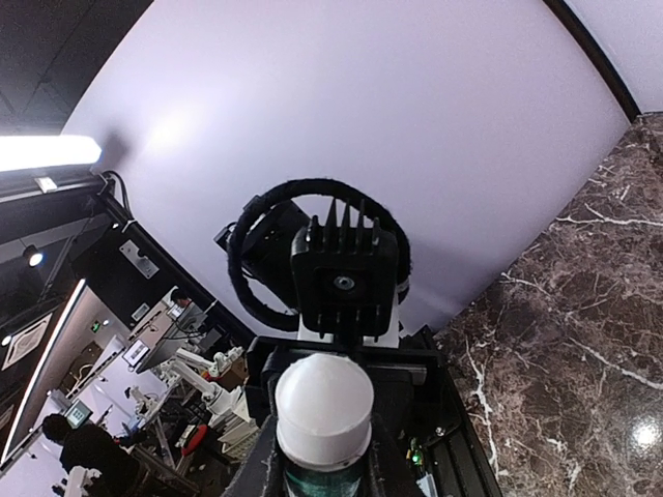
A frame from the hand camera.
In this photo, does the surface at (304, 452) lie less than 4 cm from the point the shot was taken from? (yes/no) No.
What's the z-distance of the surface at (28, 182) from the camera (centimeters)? It's about 43.8 cm away.
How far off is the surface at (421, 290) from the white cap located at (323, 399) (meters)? About 0.670 m.
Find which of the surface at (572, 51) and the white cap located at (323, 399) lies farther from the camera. It would be the surface at (572, 51).
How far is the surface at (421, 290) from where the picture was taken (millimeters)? 704 mm or so.
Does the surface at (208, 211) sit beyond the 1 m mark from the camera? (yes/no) No.
